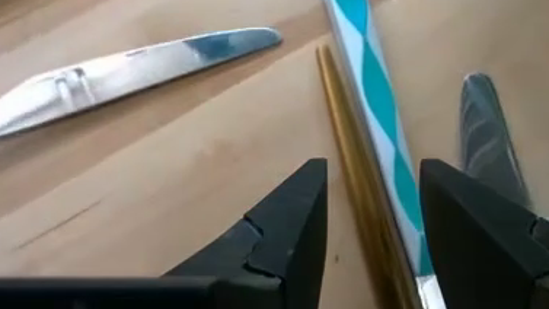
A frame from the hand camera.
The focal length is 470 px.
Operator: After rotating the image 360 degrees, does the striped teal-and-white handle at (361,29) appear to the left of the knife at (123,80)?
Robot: No.
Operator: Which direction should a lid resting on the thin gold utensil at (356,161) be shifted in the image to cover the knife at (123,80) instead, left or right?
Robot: Left.
